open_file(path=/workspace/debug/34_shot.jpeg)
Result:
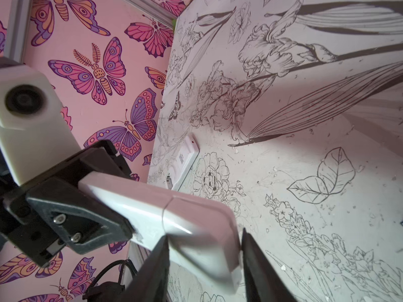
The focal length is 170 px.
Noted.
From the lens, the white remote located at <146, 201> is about ten centimetres away.
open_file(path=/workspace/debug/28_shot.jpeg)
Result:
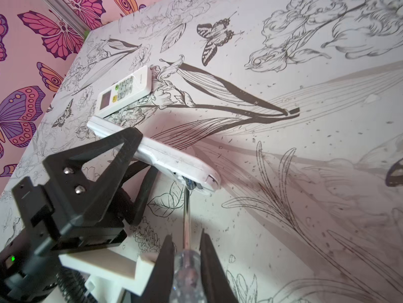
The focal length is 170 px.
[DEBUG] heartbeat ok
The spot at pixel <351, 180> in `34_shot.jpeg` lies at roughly fifteen centimetres from the camera.
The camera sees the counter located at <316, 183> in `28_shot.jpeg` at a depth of fifteen centimetres.
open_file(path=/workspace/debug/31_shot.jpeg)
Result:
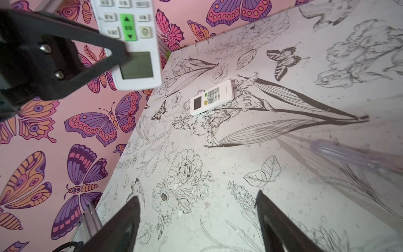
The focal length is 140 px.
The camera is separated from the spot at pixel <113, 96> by sixty centimetres.
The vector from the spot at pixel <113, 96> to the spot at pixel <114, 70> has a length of fifty-two centimetres.
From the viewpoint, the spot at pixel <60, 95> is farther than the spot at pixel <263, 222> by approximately five centimetres.
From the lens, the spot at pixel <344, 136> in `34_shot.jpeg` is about fifteen centimetres away.
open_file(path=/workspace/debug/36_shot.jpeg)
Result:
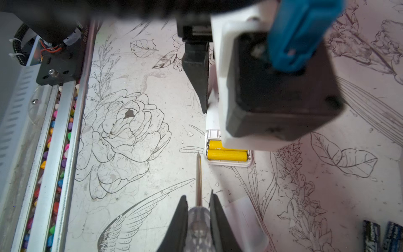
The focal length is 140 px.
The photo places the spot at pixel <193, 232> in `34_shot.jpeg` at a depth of eight centimetres.
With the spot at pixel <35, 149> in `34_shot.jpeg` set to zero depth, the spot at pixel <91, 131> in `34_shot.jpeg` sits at forty-three centimetres.
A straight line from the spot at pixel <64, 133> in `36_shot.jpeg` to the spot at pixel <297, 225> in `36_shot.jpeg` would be thirty-one centimetres long.
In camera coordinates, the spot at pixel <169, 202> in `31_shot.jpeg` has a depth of thirty-four centimetres.
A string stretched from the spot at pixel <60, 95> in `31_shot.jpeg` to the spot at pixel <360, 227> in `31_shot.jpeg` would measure thirty-five centimetres.
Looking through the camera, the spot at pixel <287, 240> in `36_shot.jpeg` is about thirteen centimetres away.
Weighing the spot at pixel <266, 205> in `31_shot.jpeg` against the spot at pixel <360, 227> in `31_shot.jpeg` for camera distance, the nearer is the spot at pixel <266, 205> in `31_shot.jpeg`.
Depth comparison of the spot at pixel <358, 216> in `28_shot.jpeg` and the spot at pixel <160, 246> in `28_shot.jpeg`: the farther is the spot at pixel <160, 246> in `28_shot.jpeg`.
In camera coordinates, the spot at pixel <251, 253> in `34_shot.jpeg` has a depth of eight centimetres.
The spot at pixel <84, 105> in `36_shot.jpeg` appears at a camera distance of twenty-two centimetres.
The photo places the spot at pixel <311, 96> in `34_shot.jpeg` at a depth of eighteen centimetres.
